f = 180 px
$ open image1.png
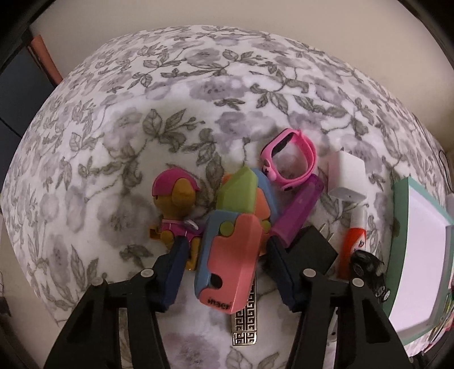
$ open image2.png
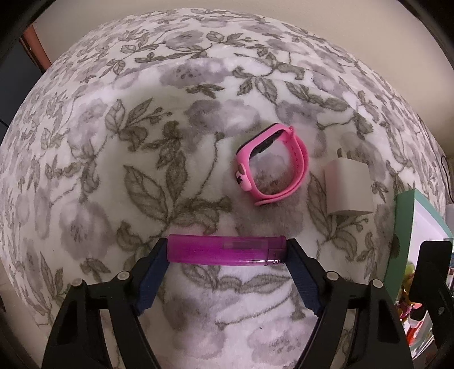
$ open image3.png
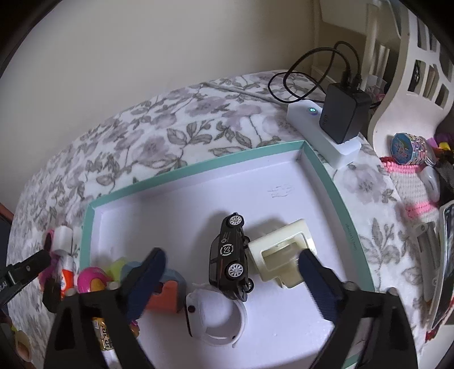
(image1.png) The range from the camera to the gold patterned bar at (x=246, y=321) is one hundred twelve millimetres.
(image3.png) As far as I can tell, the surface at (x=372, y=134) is one hundred ninety-six millimetres from the camera.
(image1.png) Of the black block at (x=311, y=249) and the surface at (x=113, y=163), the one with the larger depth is the surface at (x=113, y=163).
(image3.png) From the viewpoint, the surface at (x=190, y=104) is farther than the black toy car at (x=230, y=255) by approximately one hundred eighty-one millimetres.
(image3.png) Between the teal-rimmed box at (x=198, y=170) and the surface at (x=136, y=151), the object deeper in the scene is the surface at (x=136, y=151).
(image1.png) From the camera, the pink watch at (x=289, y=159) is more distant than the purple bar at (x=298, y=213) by thirty-nine millimetres.
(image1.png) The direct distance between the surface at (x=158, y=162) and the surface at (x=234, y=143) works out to eighty-one millimetres.
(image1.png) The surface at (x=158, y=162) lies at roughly one hundred sixty-eight millimetres from the camera.
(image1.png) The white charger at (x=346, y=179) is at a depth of one hundred thirty-five millimetres.
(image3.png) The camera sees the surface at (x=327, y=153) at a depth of one hundred eighty-nine millimetres.
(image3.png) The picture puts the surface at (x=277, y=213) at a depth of one hundred seventy-two millimetres.
